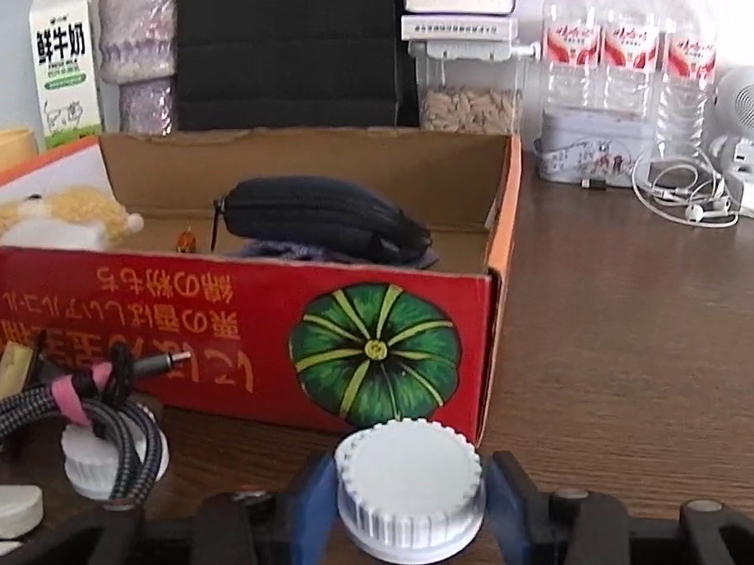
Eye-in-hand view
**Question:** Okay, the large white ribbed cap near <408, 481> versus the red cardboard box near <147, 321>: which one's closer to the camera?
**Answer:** The large white ribbed cap.

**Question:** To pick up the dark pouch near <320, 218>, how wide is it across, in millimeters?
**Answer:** ~30 mm.

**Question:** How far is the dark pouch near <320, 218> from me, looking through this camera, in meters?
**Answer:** ~0.243 m.

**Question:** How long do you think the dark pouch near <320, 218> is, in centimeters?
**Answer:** ~8.9 cm.

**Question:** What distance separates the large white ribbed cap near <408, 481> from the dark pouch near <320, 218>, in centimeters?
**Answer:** ~14.3 cm.

